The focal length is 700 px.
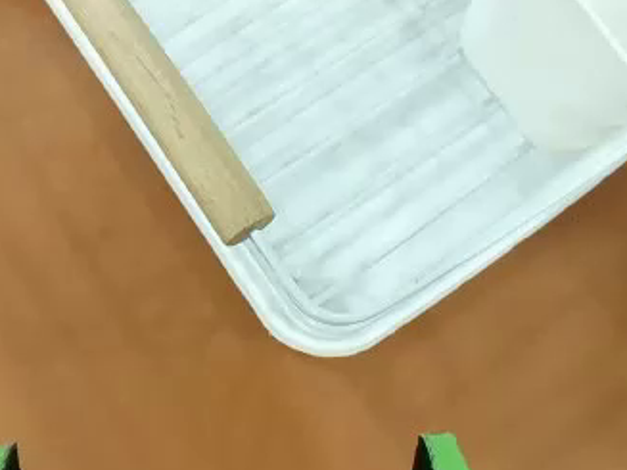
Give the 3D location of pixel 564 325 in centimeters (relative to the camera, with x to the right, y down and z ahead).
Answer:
(11.2, 3.8, 29.3)

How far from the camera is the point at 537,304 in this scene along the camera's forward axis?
0.29 meters

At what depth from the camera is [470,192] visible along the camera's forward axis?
0.29 m

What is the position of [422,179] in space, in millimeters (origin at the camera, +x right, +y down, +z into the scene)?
(47, -24, 296)

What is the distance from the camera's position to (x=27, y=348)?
11.19 inches

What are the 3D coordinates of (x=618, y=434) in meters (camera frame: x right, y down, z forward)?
(0.140, 0.087, 0.287)

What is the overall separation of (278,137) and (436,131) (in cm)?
6.8

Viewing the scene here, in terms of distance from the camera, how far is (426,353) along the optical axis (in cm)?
28.9

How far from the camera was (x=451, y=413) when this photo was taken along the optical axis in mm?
286

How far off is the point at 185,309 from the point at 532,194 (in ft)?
0.52

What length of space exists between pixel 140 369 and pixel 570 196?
0.20 metres

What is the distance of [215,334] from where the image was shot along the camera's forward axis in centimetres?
28.8

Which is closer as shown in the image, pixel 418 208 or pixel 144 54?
pixel 144 54

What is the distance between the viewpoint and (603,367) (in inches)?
11.45

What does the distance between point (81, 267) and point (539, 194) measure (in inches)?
7.97

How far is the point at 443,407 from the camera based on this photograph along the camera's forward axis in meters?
0.29

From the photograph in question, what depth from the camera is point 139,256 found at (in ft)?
0.96

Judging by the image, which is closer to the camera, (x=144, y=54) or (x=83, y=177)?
(x=144, y=54)

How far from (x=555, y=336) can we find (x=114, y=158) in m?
0.21

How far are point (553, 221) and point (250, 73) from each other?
0.488 ft
